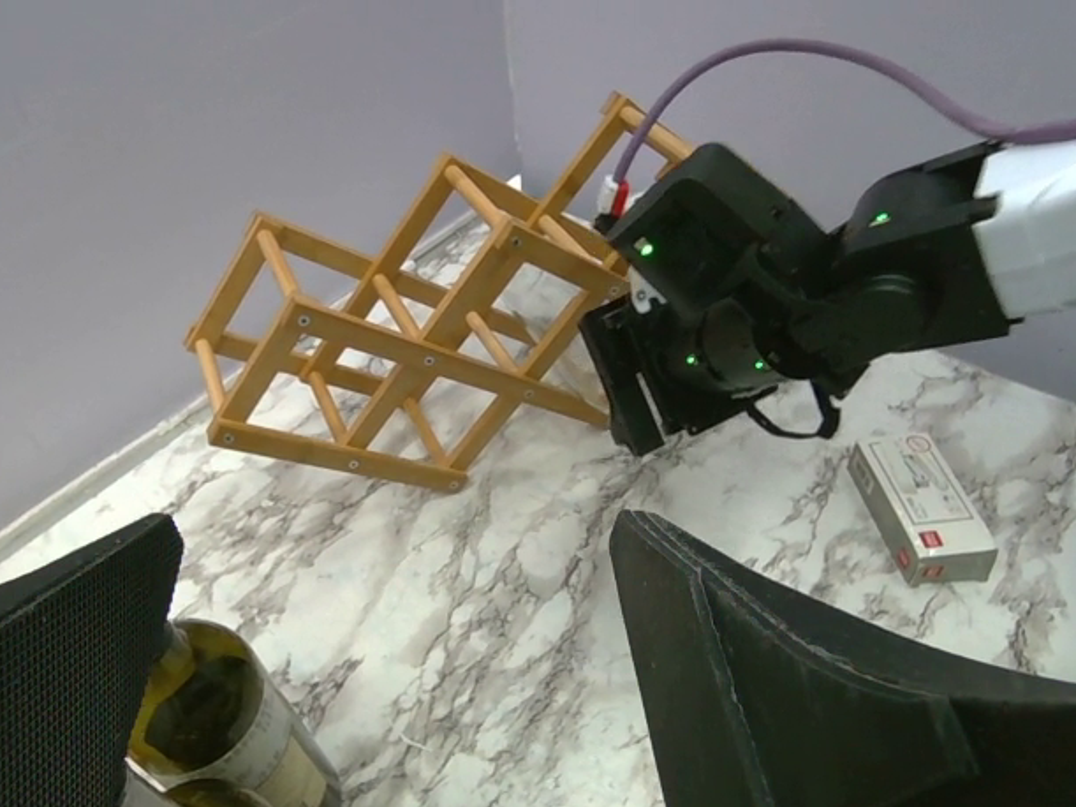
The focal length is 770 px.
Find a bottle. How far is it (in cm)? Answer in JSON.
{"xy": [219, 730], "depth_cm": 35.3}
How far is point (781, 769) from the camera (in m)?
0.08
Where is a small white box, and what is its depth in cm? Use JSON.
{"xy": [935, 533], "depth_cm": 53.2}
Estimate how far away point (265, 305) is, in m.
0.83
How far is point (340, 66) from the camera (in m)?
0.75
